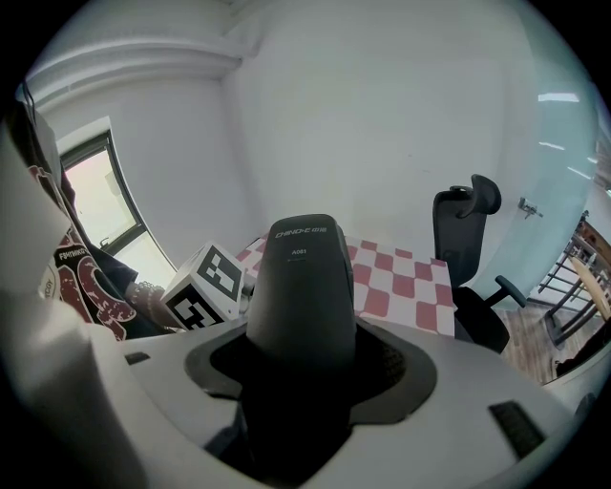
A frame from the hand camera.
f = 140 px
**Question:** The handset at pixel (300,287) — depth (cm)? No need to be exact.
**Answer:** The camera is 10 cm from the handset at pixel (300,287).

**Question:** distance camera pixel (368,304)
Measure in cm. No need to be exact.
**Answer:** Pixel (368,304) sits about 36 cm away.

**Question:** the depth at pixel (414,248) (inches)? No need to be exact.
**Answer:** Approximately 40 in.

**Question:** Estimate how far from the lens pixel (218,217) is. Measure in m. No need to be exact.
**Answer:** 1.29 m or so.

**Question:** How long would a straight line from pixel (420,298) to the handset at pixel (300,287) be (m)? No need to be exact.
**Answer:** Best guess: 0.44 m.

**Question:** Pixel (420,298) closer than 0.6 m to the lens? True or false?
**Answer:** true

